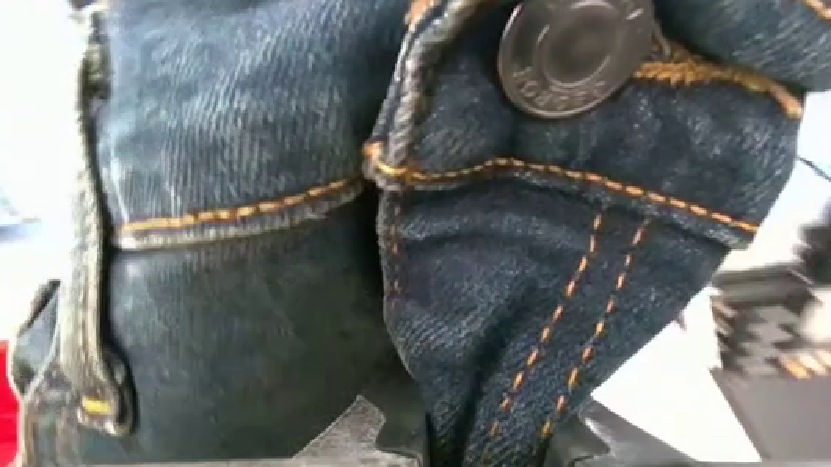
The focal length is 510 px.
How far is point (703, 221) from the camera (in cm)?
7.3
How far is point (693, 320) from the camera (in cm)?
80.9
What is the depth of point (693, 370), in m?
0.736
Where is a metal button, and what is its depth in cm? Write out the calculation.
Location: (576, 39)
Edge pixels: (499, 52), (648, 52)
Span in the image = 648 - 499 = 149 px
Physical span ~ 2.0 cm
Depth = focal length * physical span / span in the image = 510 * 2.0 / 149 = 6.8 cm
